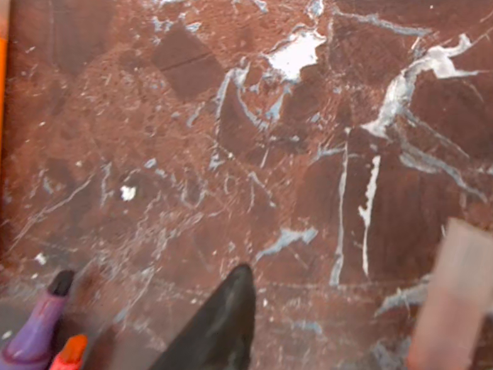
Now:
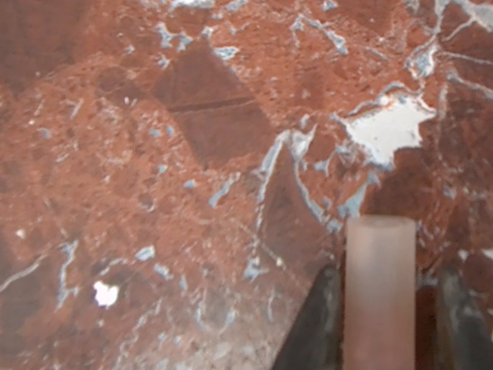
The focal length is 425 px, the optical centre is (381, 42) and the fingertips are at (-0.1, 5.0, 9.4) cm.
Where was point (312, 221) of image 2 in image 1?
[249, 125]
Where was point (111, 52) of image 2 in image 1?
[126, 41]
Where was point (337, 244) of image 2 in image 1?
[266, 137]
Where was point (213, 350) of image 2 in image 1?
[192, 218]
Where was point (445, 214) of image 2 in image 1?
[334, 105]
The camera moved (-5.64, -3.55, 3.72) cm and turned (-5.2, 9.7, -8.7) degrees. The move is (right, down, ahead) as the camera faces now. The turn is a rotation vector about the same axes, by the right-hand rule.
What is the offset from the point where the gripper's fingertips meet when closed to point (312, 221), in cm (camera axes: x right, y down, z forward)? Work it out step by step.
In image 1: (249, 125)
Lens distortion: small
Without the rotation = (249, 125) rotated by (5.2, -9.7, 8.7) degrees = (158, 62)
Disparity in y = 62 - 221 = -159 px
Pixels from centre = 62 - 42 = 20 px
Depth = (focal length * move down - pixels from centre * move ahead) / disparity = (425 * (-3.55) - 20 * 3.72) / (-159) = (-1508.75 - 74.4) / (-159) = -1583.15 / (-159) = 10.0 cm
Right of the camera ~ -1.6 cm
Down from the camera ~ 3.9 cm
From the fingertips = (right, down, depth) - fingertips = (-1.6, 3.9, 10.0) - (-0.1, 5.0, 9.4) = (-1.5, -1.1, 0.6) cm
Between the fingers? maybe
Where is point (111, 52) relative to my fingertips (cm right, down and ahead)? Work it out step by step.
In image 1: (126, 41)
Lens distortion: small
Without the rotation = (126, 41) rotated by (5.2, -9.7, 8.7) degrees = (20, -50)
Disparity in y = -50 - 52 = -102 px
Pixels from centre = -50 - 42 = -92 px
Depth = (focal length * move down - pixels from centre * move ahead) / disparity = (425 * (-3.55) - (-92) * 3.72) / (-102) = (-1508.75 - (-342.24)) / (-102) = -1166.51 / (-102) = 11.4 cm
Right of the camera = (x - centre x) * depth / focal length = (111 - 381) * 11.4 / 425 = -7.2 cm
Down from the camera = (y - centre y) * depth / focal length = (52 - 42) * 11.4 / 425 = 0.3 cm
From the fingertips = (right, down, depth) - fingertips = (-7.2, 0.3, 11.4) - (-0.1, 5.0, 9.4) = (-7.1, -4.7, 2.0) cm
Between the fingers? no
